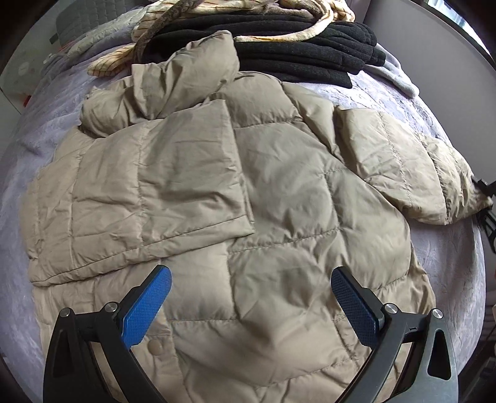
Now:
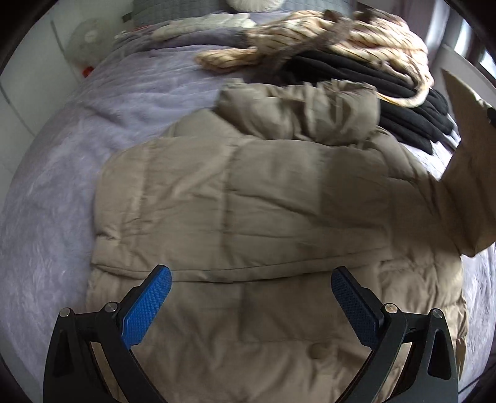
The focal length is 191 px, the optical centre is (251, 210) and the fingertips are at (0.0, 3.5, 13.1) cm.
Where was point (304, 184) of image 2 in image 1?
[118, 173]
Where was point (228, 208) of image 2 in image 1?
[72, 215]
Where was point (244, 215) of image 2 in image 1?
[79, 219]
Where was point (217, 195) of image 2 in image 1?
[67, 206]
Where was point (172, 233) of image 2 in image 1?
[50, 246]
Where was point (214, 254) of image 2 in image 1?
[70, 257]
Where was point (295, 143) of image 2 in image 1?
[123, 131]
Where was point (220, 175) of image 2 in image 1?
[70, 187]
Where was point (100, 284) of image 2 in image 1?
[36, 297]
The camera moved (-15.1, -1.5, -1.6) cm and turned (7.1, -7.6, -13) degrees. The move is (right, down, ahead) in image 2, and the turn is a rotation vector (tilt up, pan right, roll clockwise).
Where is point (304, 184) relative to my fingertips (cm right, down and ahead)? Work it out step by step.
Match in image 1: (118, 173)
Lens distortion: too large to triangulate
Estimated depth ≈ 18.8 cm
Right of the camera ≈ 5.4 cm
Down from the camera ≈ -2.7 cm
From the fingertips = (right, down, depth) − fingertips = (5.4, -2.7, 18.8) − (0.0, 3.5, 13.1) = (5.4, -6.2, 5.7) cm
Would the fingertips close on that exact spot? no
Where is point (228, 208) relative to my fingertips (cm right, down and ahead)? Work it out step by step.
Match in image 1: (72, 215)
Lens distortion: too large to triangulate
Estimated depth ≈ 17.9 cm
Right of the camera = (x − centre x) × depth ÷ focal length = (228 − 251) × 17.9 ÷ 191 = -2.2 cm
Down from the camera = (y − centre y) × depth ÷ focal length = (208 − 210) × 17.9 ÷ 191 = -0.2 cm
From the fingertips = (right, down, depth) − fingertips = (-2.2, -0.2, 17.9) − (0.0, 3.5, 13.1) = (-2.2, -3.7, 4.8) cm
Would the fingertips close on that exact spot? no
